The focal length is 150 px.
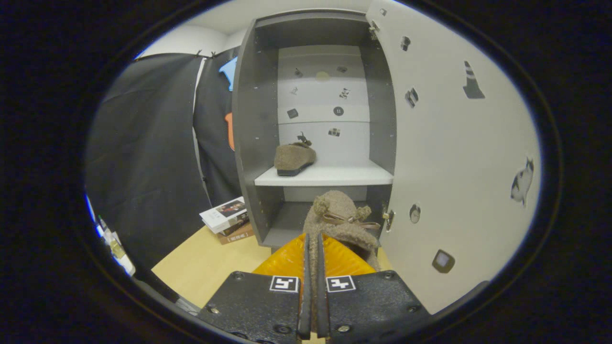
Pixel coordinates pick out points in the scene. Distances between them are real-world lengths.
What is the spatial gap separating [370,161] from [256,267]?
59.7cm

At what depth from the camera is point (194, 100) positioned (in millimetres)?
739

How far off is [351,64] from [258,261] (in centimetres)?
94.5

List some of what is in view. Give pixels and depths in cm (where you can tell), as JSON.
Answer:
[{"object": "fuzzy brown slipper", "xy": [342, 220]}, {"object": "pale wooden floor", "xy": [205, 267], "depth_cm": 34.0}]

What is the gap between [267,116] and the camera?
0.456 metres

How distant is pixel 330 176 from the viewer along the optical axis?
380mm

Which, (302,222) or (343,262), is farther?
(302,222)

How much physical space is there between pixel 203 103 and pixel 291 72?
2.319ft

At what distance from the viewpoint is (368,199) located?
571 millimetres

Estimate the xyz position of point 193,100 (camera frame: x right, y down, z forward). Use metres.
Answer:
(-0.828, -0.598, 0.711)

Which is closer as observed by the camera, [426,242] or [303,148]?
[426,242]

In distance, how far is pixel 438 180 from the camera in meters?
0.161

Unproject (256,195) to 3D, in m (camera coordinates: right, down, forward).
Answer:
(-0.144, 0.067, 0.390)

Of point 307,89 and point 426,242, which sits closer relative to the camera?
point 426,242

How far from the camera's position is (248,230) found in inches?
22.51

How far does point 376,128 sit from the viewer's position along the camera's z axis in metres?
0.455

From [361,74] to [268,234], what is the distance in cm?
76.0

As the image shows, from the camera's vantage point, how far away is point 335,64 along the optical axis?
1.546 feet
